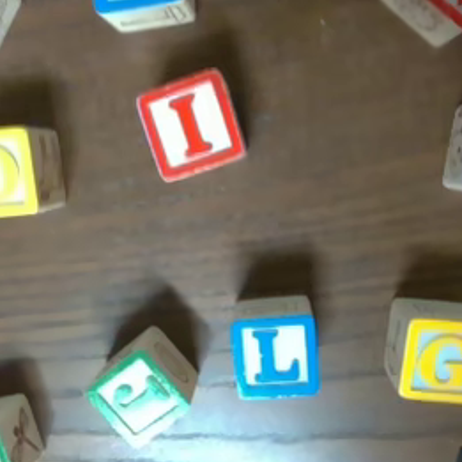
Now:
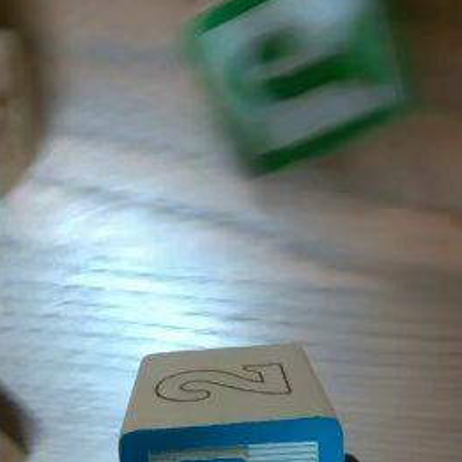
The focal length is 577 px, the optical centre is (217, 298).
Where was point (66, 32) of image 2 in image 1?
[49, 388]
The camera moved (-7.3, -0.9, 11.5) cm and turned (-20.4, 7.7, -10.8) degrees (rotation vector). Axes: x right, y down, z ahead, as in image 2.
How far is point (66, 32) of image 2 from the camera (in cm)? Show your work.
In image 1: (49, 388)
Lens distortion: small
With the camera's turn undone = (49, 388) rotated by (20.4, -7.7, 10.8) degrees = (-38, 137)
Parallax in y = 137 - 32 = 105 px
Pixels from centre = 137 - 298 = -161 px
Depth = (focal length * move down - pixels from centre * move ahead) / parallax = (577 * (-0.9) - (-161) * 11.5) / 105 = (-519.3 - (-1851.5)) / 105 = 1332.2 / 105 = 12.7 cm
